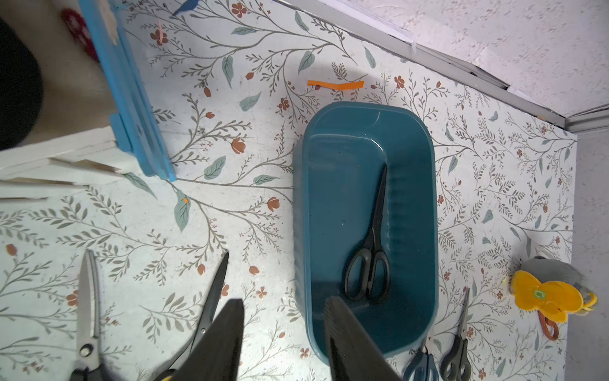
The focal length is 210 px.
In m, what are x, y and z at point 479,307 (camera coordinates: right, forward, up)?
(0.300, 0.340, -0.177)

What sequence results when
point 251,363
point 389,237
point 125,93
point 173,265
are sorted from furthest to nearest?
point 389,237 > point 251,363 > point 173,265 > point 125,93

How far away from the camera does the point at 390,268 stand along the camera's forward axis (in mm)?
297

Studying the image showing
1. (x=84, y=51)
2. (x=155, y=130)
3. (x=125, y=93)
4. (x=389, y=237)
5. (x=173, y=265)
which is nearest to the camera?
(x=125, y=93)

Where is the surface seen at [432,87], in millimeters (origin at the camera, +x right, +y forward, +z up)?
(214, 323, 145)

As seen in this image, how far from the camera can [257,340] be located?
0.245m

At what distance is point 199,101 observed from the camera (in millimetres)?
232

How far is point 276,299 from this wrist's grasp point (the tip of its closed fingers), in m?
0.175

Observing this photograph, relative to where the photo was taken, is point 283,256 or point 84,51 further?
point 283,256

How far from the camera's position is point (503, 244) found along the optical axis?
14.22 inches

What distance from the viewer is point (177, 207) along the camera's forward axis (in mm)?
224

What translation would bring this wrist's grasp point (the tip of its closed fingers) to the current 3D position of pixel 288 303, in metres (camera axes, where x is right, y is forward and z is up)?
(-0.004, 0.162, -0.079)

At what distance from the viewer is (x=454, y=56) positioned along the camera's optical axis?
1.182ft

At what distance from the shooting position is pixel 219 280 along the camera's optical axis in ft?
0.761

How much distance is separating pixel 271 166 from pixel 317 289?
0.508ft

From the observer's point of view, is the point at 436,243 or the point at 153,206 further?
the point at 436,243

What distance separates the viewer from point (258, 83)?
25.2cm

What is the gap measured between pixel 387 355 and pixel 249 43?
289 millimetres

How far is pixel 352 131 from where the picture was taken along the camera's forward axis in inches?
10.96

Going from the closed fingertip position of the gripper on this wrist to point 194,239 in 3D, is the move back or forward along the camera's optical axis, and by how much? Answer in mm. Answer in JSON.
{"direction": "forward", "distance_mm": 133}

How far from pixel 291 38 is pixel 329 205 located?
202 mm

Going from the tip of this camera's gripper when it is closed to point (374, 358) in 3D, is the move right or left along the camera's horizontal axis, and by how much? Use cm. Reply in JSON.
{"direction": "right", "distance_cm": 2.2}

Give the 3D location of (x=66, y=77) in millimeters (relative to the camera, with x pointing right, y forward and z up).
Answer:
(-159, 150, 74)

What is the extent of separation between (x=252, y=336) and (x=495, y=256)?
1.324ft

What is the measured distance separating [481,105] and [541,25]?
11.3 cm

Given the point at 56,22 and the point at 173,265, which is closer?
the point at 56,22

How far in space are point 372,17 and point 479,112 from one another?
229mm
